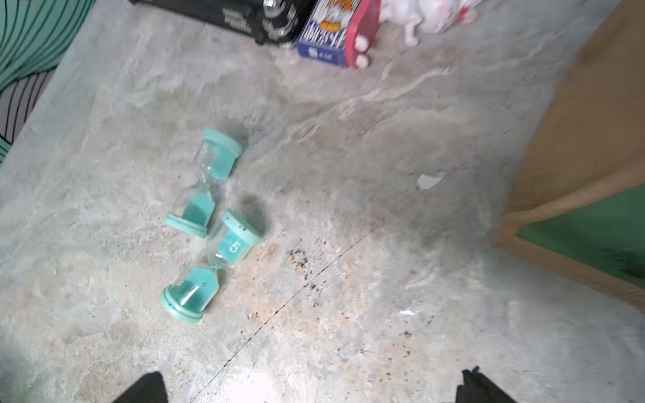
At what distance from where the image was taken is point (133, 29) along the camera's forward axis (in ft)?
1.39

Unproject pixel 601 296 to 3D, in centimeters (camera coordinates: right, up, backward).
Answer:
(21.5, -7.0, -23.9)

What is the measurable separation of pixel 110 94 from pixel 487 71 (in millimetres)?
459

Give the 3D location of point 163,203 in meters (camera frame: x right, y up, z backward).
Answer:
(-0.184, -0.002, -0.335)

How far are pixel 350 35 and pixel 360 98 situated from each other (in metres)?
0.06

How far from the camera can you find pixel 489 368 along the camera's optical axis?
237 mm

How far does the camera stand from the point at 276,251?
29.4 cm

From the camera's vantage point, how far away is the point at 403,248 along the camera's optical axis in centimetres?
27.4

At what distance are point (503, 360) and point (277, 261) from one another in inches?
8.03

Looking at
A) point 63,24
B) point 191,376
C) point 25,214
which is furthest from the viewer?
point 63,24

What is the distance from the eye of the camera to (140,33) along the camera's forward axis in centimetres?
41.9

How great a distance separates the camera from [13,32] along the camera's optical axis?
0.44 metres

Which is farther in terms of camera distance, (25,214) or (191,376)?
(25,214)

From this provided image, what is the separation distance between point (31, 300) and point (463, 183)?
1.638ft

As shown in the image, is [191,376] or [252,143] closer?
[191,376]

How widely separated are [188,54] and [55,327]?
348 millimetres

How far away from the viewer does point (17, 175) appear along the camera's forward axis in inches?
15.57

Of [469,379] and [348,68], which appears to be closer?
[469,379]

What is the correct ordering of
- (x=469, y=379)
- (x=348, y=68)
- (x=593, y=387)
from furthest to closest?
(x=348, y=68), (x=593, y=387), (x=469, y=379)

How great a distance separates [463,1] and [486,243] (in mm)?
229

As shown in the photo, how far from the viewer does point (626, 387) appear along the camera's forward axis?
8.68 inches

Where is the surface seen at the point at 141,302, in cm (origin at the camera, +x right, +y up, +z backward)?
(-19.6, -10.2, -30.5)

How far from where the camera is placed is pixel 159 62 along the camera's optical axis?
15.60 inches
